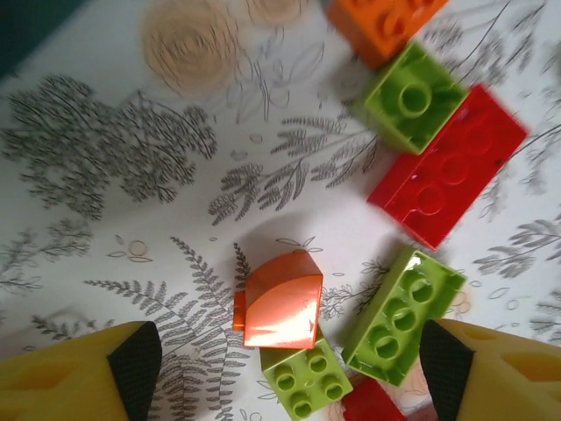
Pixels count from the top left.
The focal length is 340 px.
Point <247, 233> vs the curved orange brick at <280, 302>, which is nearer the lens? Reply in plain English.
The curved orange brick at <280, 302> is closer to the camera.

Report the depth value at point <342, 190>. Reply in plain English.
About 6.3 in.

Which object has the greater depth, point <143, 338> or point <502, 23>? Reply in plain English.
That's point <502, 23>.

